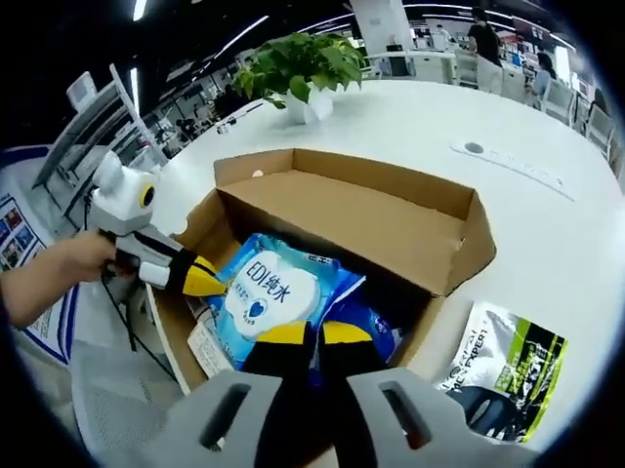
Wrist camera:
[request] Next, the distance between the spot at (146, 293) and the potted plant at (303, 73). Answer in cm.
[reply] about 198.7 cm
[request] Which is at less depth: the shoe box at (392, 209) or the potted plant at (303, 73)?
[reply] the shoe box
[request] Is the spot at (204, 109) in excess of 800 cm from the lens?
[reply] no
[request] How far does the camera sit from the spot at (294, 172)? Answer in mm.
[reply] about 343 mm
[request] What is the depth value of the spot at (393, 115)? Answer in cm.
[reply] about 44.4 cm
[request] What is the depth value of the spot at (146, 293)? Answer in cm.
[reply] about 133.3 cm
